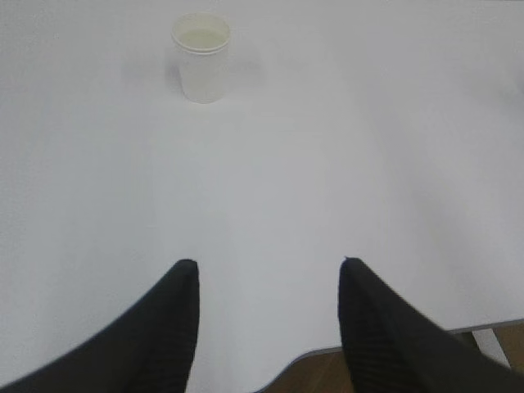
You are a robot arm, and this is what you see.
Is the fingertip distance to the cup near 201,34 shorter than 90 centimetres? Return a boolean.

True

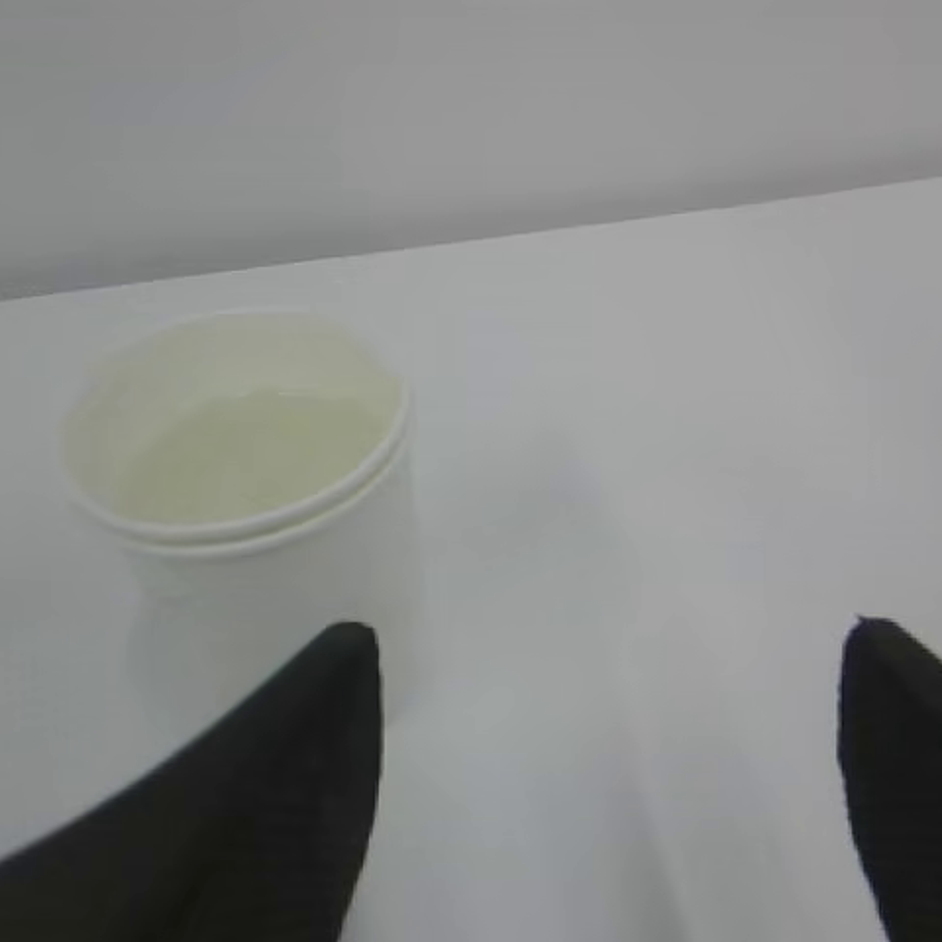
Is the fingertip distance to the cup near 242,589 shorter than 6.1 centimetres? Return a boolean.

False

